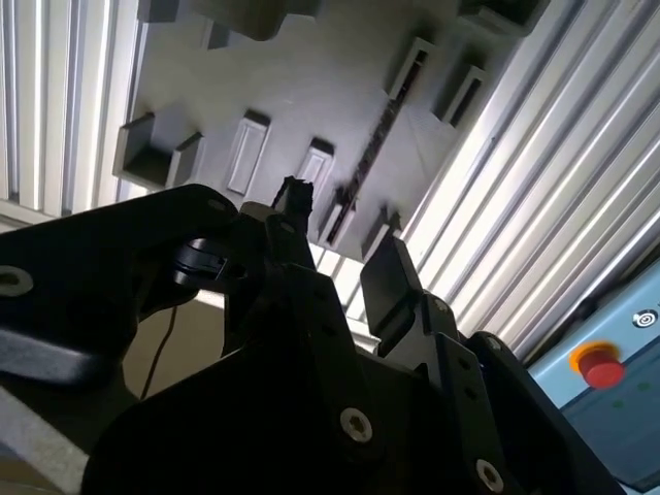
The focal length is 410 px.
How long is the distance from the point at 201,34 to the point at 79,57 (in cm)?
8.6

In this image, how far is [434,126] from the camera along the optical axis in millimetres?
267

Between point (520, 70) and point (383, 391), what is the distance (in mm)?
249

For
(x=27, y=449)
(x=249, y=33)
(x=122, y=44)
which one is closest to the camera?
(x=27, y=449)

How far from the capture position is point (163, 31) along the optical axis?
24.7 cm

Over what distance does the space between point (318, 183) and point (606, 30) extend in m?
0.199

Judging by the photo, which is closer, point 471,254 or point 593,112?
point 593,112

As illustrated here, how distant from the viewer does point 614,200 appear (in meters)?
0.295

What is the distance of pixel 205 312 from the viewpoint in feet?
1.191

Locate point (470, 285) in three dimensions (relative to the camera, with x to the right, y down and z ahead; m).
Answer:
(0.118, 0.032, 0.339)

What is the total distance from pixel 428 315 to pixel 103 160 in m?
0.280

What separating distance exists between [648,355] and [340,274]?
0.847 ft

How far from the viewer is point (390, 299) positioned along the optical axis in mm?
128

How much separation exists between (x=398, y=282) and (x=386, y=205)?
17.4cm

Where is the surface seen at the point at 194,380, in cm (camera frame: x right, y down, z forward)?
(-2.2, 2.2, 6.7)

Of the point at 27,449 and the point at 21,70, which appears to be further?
the point at 21,70

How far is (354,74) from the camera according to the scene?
0.834 feet

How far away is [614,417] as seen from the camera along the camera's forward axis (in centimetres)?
36.6

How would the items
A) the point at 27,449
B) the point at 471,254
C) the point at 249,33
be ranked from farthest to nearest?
the point at 471,254 > the point at 249,33 > the point at 27,449

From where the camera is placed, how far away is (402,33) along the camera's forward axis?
24.2cm

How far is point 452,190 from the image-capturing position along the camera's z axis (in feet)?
0.976

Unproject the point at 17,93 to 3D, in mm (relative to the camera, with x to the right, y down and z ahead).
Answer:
(-213, -105, 276)
